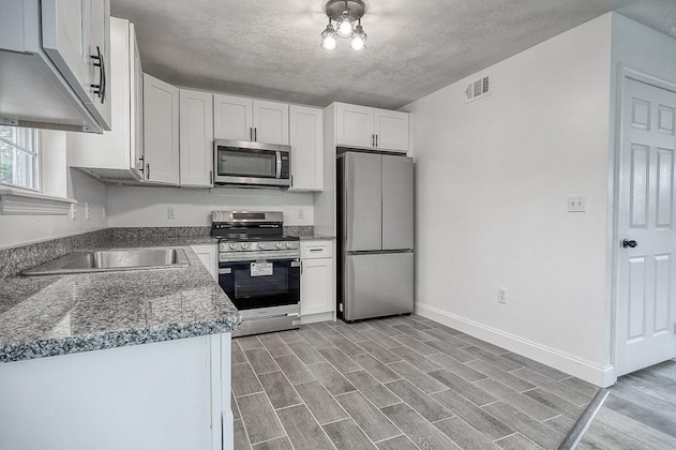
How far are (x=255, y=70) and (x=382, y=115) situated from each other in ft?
4.84

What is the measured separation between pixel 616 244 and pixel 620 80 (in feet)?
3.48

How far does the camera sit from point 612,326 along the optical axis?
231 centimetres

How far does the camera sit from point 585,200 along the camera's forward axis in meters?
2.36

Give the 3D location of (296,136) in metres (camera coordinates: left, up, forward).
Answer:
(0.45, 0.95, 3.79)

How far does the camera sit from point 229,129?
347 cm

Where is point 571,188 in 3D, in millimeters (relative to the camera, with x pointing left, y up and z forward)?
(-1622, 257, 2447)

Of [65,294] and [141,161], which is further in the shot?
[141,161]

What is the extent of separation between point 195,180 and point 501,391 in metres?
3.02

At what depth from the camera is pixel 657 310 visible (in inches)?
102

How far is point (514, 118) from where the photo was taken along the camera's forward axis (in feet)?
9.30

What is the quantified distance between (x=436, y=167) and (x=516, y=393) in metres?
2.24

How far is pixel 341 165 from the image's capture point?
3742 millimetres

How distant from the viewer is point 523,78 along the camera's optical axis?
2773mm

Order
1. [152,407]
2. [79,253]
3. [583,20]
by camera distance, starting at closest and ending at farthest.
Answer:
[152,407], [79,253], [583,20]

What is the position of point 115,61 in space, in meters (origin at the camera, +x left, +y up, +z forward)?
(1.33, 0.97, 2.11)

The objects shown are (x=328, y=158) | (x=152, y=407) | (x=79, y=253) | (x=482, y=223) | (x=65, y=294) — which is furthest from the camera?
(x=328, y=158)

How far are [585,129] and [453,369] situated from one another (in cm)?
188

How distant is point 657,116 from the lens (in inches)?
98.2

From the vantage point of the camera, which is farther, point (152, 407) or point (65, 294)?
point (65, 294)

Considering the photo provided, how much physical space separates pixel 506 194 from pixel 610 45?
3.84 ft

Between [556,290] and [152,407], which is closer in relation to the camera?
[152,407]

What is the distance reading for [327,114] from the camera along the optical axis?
152 inches
